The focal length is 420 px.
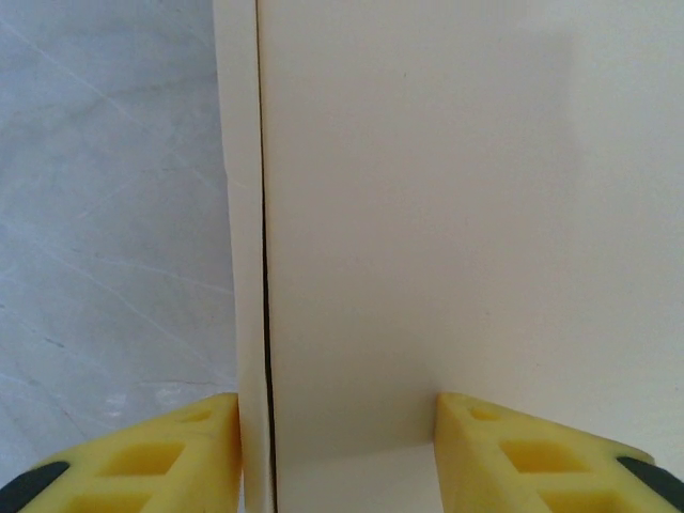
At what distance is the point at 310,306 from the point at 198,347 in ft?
0.138

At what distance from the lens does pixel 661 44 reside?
0.333 ft

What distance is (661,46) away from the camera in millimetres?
102

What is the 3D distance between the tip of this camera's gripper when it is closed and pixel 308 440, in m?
0.012

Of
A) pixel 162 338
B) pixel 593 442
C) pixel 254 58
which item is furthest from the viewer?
pixel 162 338

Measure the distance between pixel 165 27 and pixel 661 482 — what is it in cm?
12.5

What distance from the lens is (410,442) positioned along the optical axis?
0.102 meters

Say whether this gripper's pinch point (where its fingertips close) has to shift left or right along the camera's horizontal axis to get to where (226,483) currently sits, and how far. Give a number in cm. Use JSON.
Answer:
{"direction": "left", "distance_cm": 2.2}

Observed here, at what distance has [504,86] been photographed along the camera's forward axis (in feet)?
0.315

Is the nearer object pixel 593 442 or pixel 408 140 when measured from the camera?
pixel 593 442

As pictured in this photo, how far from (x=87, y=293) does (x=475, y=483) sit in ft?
0.324

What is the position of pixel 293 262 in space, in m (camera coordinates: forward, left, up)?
(0.093, 0.009, -0.001)

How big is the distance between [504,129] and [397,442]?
7.9cm

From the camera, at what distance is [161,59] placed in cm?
9.7

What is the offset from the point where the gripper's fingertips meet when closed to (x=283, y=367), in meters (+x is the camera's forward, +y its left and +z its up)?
(0.002, 0.013, 0.010)

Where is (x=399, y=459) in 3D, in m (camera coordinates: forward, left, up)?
(0.102, -0.015, -0.049)

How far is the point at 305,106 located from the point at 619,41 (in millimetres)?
78

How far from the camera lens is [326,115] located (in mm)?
91

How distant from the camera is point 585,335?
10.7 cm

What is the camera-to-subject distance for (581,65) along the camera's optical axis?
0.099 metres

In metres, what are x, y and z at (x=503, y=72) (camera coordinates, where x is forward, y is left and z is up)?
(0.095, -0.039, 0.043)

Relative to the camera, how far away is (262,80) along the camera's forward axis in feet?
0.290

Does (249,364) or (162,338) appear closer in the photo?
(249,364)

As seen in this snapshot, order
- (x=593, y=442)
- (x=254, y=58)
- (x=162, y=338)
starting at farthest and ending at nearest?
(x=162, y=338) → (x=254, y=58) → (x=593, y=442)

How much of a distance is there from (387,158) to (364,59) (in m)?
0.022

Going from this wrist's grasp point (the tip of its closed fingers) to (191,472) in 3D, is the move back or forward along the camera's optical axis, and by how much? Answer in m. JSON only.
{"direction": "back", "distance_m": 0.030}
